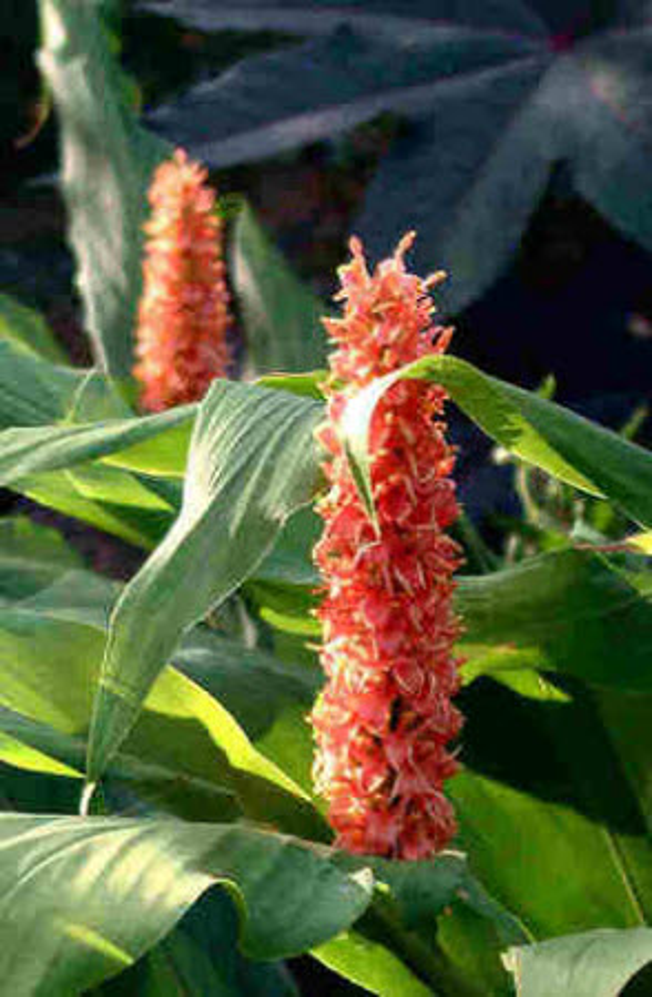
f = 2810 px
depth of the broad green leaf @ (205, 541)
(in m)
It's about 1.09 metres away.
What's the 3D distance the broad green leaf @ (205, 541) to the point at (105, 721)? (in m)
They're about 0.08 metres apart.
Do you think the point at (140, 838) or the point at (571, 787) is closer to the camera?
the point at (140, 838)
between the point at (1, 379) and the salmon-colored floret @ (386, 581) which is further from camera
The point at (1, 379) is further.
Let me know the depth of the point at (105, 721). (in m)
Close to 1.10 metres.
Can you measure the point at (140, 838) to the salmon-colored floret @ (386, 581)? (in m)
0.15 metres
